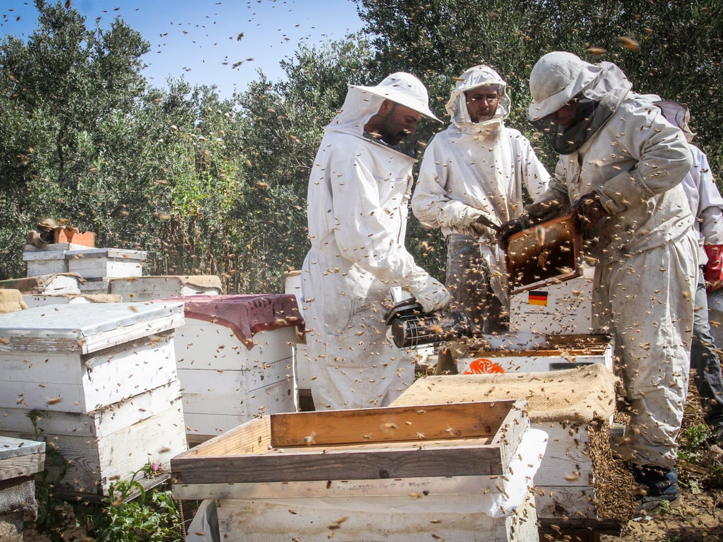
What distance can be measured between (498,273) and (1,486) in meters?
2.80

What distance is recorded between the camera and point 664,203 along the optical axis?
3.12 metres

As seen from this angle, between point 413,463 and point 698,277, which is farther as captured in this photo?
point 698,277

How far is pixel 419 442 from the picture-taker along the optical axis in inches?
79.1

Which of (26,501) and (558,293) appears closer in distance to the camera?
(26,501)

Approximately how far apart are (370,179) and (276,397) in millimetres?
1428

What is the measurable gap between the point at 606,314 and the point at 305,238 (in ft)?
28.2

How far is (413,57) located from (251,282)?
19.8ft

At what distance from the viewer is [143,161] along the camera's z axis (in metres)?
13.1

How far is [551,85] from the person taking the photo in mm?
3119

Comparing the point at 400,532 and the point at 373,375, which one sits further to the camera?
the point at 373,375

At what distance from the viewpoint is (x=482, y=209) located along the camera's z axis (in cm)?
408

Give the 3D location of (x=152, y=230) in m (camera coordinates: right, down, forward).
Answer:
(-4.63, -0.91, 13.53)

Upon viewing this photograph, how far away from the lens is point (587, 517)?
2.27m

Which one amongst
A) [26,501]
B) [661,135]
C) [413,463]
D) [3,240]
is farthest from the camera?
[3,240]

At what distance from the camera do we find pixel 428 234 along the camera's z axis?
30.4 ft

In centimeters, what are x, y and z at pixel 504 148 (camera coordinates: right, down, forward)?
(96, -83, 415)

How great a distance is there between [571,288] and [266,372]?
6.67 feet

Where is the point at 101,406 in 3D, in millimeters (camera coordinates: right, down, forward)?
(-1146, 598, 2690)

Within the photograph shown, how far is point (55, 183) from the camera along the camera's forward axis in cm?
1222

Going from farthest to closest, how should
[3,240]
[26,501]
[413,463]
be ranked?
[3,240]
[26,501]
[413,463]

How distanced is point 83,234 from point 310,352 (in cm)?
623

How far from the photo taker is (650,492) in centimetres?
303
